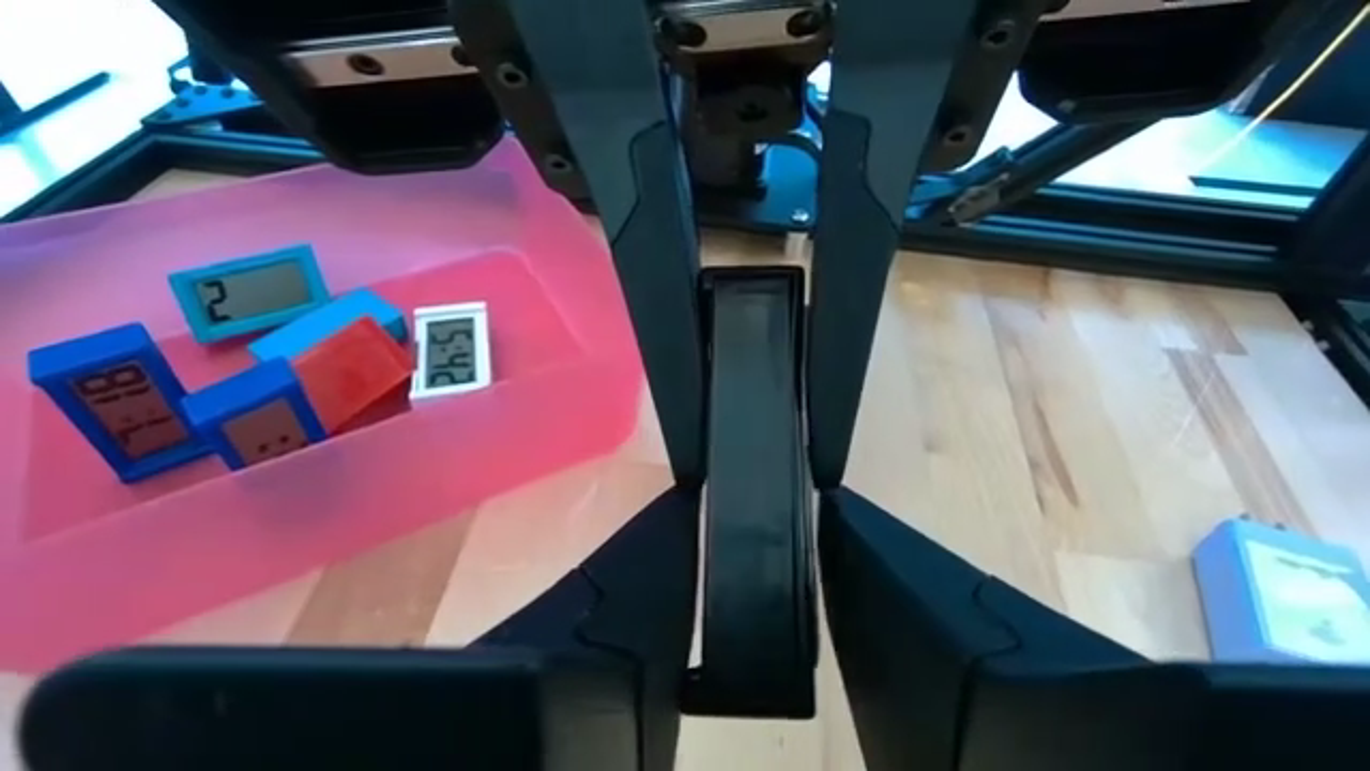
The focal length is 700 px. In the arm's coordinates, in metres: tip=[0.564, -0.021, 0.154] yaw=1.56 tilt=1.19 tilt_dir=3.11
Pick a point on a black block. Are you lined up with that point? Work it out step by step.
Black block: pixel (754, 386)
Where the gripper would land, going straight down: (755, 513)
Error right in the picture ~ -0.002 m
Error up in the picture ~ 0.004 m
Picture right, in the arm's axes = (cos(yaw), sin(yaw)) = (cos(1.56), sin(1.56)) = (0.011, 1.000)
Picture up, in the arm's axes = (-sin(yaw), cos(yaw)) = (-1.000, 0.011)
Move = error right * picture right + error up * picture up = -0.002 * (0.011, 1.000) + 0.004 * (-1.000, 0.011) = (-0.004, -0.002) m
New position = tip + move = (0.564, -0.021) + (-0.004, -0.002) = (0.560, -0.023) m
Distance to move = sqrt((-0.004)**2 + (-0.002)**2) = 0.004 m
Lined up (within 0.02 m)? 0.004 < 0.02, so yes
